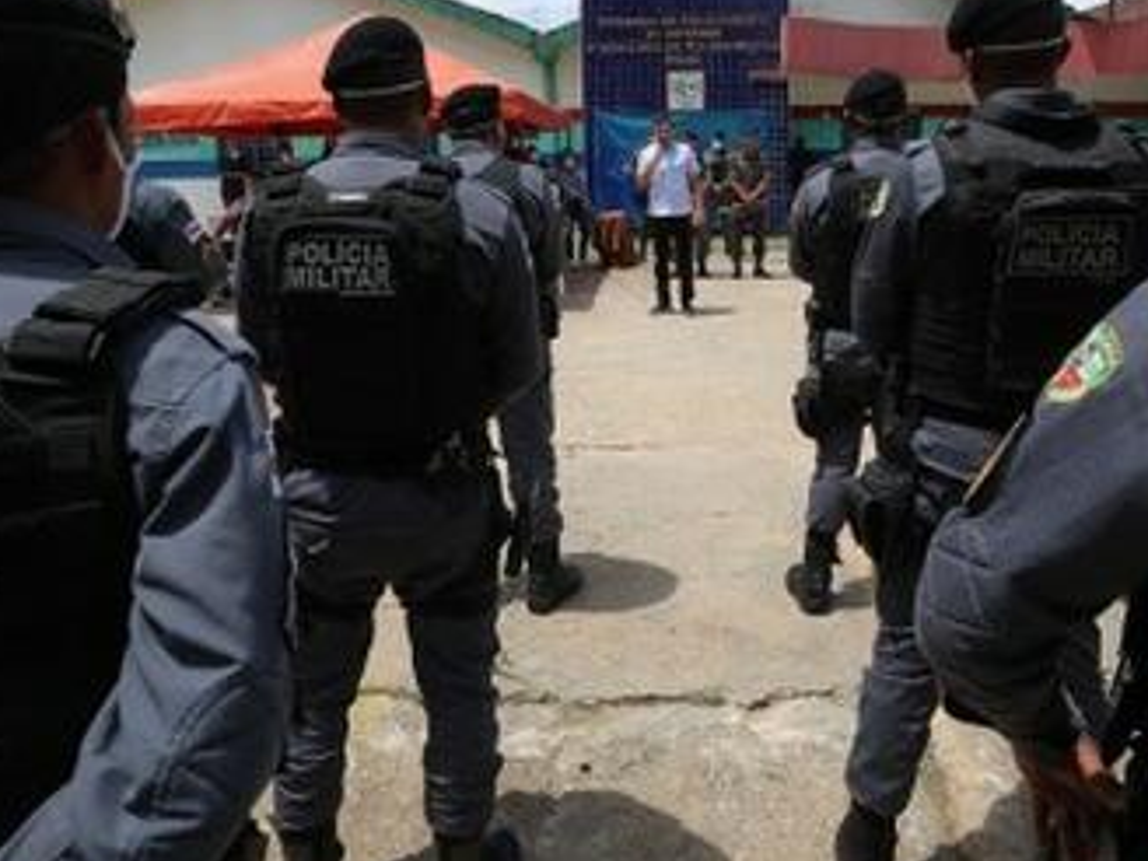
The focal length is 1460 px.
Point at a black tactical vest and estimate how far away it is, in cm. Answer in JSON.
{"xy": [1023, 257], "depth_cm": 239.9}
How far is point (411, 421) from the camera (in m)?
2.444
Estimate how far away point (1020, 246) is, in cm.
239.8
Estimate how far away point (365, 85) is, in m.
2.643
